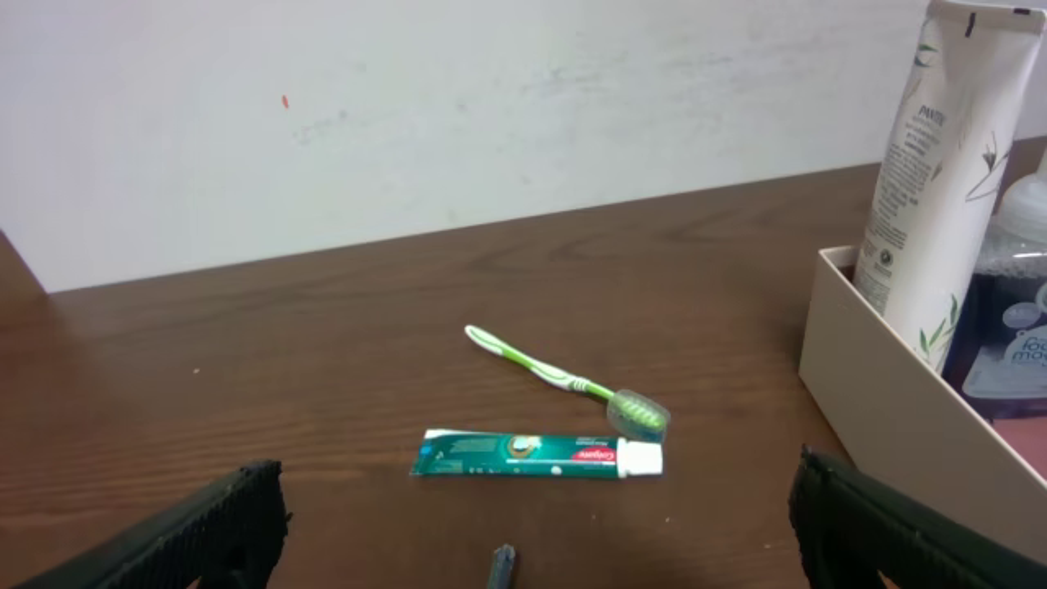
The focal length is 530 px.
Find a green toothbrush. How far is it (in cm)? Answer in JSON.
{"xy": [638, 416], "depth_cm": 30.7}
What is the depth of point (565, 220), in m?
0.600
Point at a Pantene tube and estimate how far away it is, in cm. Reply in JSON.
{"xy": [979, 40], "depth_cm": 19.9}
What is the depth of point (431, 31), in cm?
51.2
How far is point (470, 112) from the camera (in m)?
0.554
